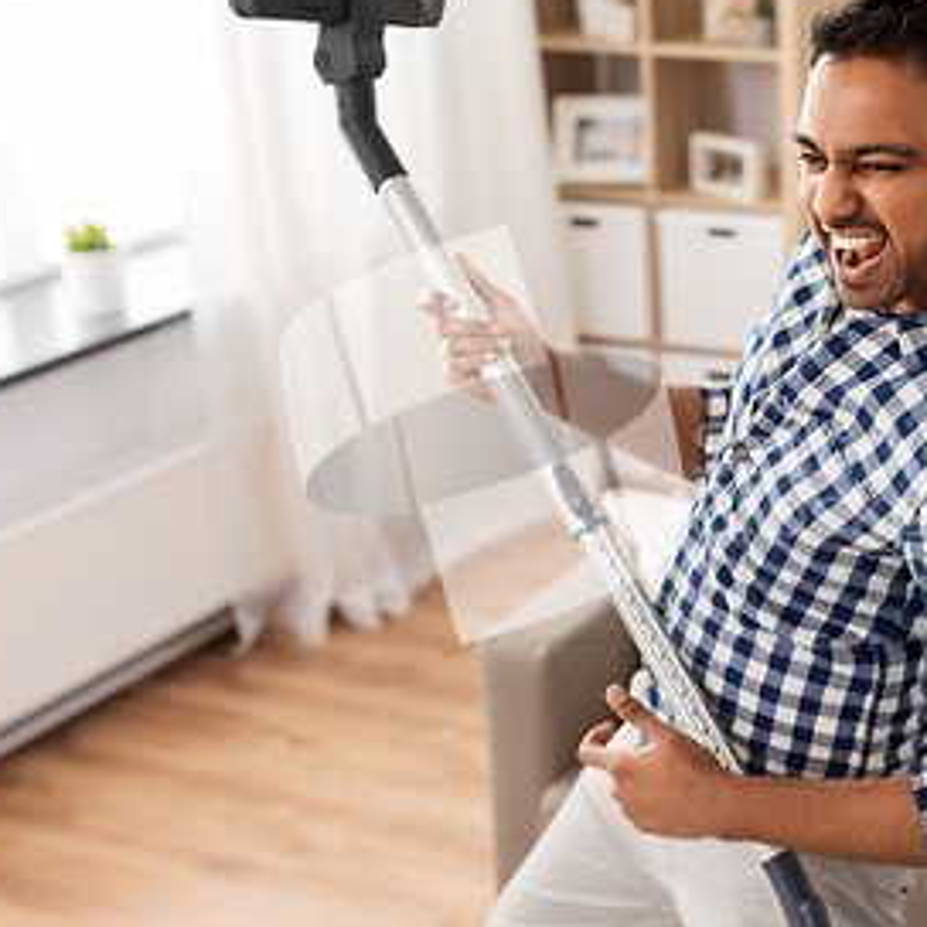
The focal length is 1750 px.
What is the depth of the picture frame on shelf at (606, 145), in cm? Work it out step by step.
Edge pixels: (553, 139), (647, 139)
Actual size ≈ 21.4 cm
Size in pixels = 647 - 553 = 94 px
Depth = focal length × actual size / size in pixels = 1750 × 21.4 / 94 = 398.4 cm
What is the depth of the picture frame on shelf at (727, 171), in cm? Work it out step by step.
Edge pixels: (689, 166), (766, 166)
Actual size ≈ 17.2 cm
Size in pixels = 766 - 689 = 77 px
Depth = focal length × actual size / size in pixels = 1750 × 17.2 / 77 = 390.9 cm
